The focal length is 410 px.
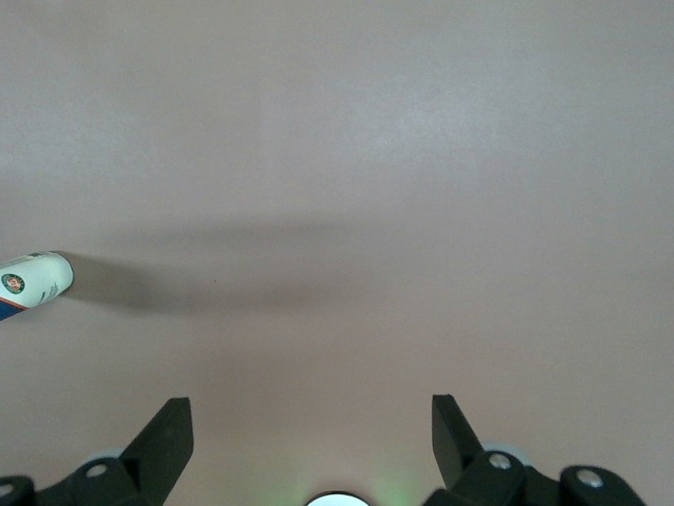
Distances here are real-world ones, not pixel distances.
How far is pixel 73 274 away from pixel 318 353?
15.97 inches

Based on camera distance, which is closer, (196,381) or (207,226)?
(207,226)

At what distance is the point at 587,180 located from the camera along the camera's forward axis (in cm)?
57.5

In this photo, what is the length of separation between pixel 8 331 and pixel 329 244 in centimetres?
54.6

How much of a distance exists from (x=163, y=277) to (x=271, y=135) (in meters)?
0.28

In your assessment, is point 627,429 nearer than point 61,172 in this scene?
No

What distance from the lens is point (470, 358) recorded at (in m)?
0.64

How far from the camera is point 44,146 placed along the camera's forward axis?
59.6 centimetres

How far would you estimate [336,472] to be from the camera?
0.69m

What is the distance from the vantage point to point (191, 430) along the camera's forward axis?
15.5 cm

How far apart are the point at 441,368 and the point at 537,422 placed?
18.5 centimetres

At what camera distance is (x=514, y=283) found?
2.005 feet

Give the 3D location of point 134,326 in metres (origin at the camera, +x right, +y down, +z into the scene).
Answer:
(-0.329, 0.115, 0.650)

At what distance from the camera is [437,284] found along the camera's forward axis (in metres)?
0.62

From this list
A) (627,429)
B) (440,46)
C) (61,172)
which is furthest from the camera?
(627,429)

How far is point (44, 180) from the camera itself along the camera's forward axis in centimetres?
60.6

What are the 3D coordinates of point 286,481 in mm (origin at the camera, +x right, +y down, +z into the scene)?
(-91, 392, 700)

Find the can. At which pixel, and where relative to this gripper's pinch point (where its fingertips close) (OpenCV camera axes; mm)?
(32, 278), offset (-407, -27, 385)
